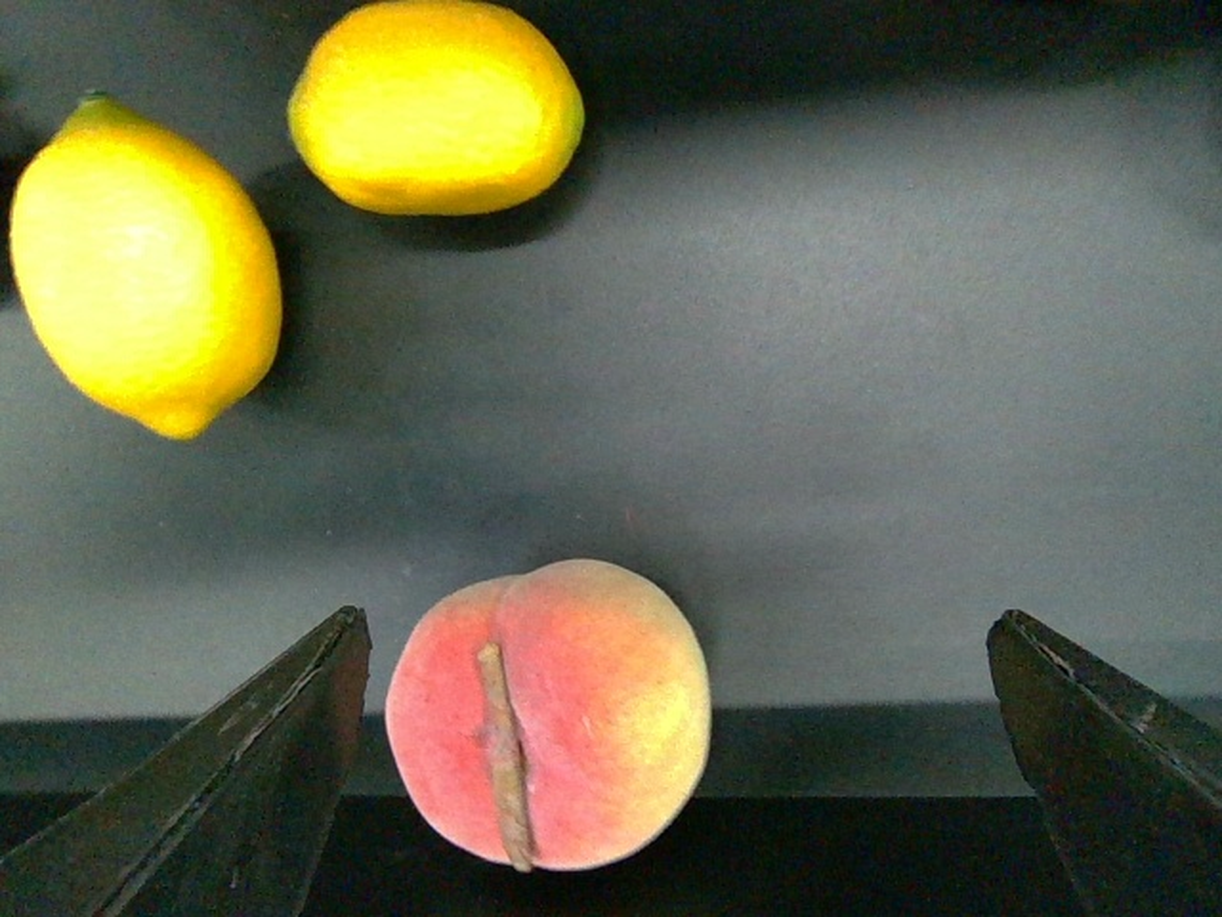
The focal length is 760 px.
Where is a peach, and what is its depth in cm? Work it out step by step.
Pixel: (547, 711)
Endpoints: (396, 763), (708, 681)
Size in the image = sqrt((708 - 396)^2 + (763 - 681)^2) = 323 px
True size: about 7.9 cm
Depth = focal length * true size / size in the image = 760 * 7.9 / 323 = 18.6 cm
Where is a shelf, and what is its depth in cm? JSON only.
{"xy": [896, 383], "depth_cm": 22.4}
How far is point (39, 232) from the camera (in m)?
0.193
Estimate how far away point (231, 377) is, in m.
0.211
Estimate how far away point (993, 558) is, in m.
0.221
